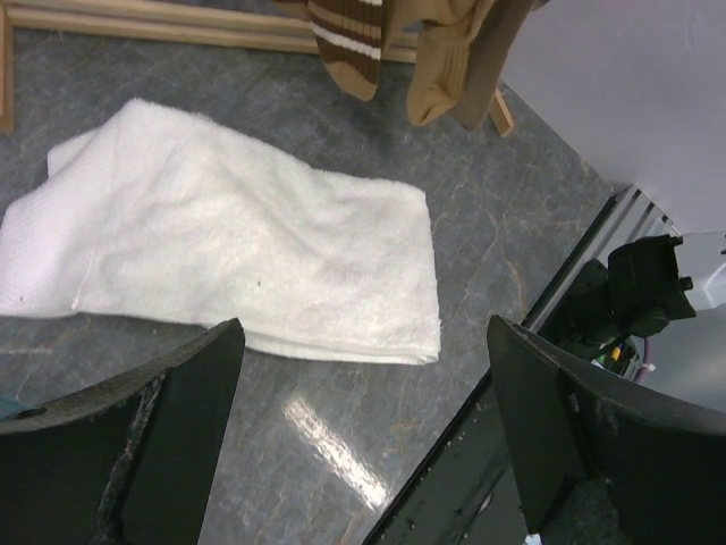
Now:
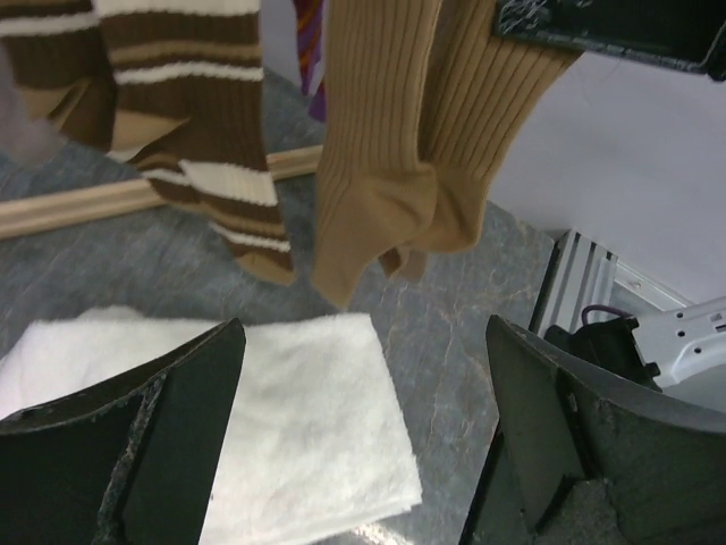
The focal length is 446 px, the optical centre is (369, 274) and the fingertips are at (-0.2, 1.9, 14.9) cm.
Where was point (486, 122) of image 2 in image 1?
out of view
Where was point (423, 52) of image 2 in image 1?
out of view
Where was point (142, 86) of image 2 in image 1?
out of view
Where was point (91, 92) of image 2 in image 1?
out of view
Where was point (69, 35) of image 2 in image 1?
out of view
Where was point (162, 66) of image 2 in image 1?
out of view
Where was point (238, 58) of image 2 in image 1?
out of view
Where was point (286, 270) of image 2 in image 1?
[371, 84]
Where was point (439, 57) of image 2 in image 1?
out of view
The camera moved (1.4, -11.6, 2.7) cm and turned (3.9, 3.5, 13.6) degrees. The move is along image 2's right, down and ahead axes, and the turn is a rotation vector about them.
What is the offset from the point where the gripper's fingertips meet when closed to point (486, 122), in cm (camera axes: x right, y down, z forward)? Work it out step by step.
Same point in image 1: out of view, so can't triangulate
Depth ≈ 20.8 cm
Right of the camera = (x - centre x) * depth / focal length = (486 - 369) * 20.8 / 446 = 5.5 cm
Down from the camera = (y - centre y) * depth / focal length = (122 - 274) * 20.8 / 446 = -7.1 cm
Offset = (right, down, depth) - fingertips = (5.5, -7.1, 20.8) - (-0.2, 1.9, 14.9) = (5.7, -9.0, 5.9) cm
If I closed now, would that point be between the fingertips? no
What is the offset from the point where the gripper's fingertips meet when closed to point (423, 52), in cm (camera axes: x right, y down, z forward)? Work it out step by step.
Same point in image 1: out of view, so can't triangulate
Depth ≈ 17.9 cm
Right of the camera = (x - centre x) * depth / focal length = (423 - 369) * 17.9 / 446 = 2.2 cm
Down from the camera = (y - centre y) * depth / focal length = (52 - 274) * 17.9 / 446 = -8.9 cm
Offset = (right, down, depth) - fingertips = (2.2, -8.9, 17.9) - (-0.2, 1.9, 14.9) = (2.4, -10.8, 3.0) cm
If I closed now, would that point be between the fingertips? no
